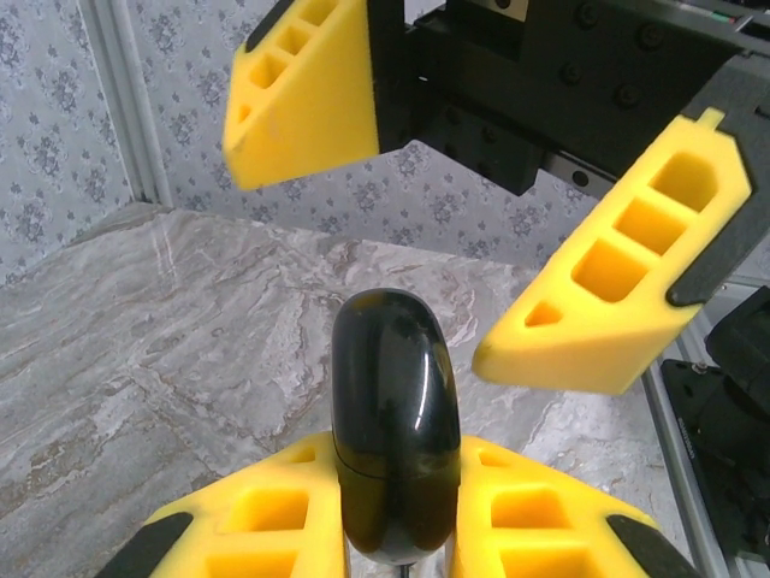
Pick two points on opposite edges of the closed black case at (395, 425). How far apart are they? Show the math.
Physical span: about 1.9 cm
Edges: (332, 427), (458, 424)
Span in pixels = sqrt((458 - 332)^2 + (427 - 424)^2) = 126 px
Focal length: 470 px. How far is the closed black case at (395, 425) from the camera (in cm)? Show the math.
Distance from the camera = focal length * physical span / span in pixels = 470 * 1.9 / 126 = 7.1 cm
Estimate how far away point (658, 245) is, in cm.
9.3
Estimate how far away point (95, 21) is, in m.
0.611
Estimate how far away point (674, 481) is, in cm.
39.0
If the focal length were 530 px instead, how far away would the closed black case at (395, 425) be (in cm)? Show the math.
Distance from the camera = focal length * physical span / span in pixels = 530 * 1.9 / 126 = 8.0 cm
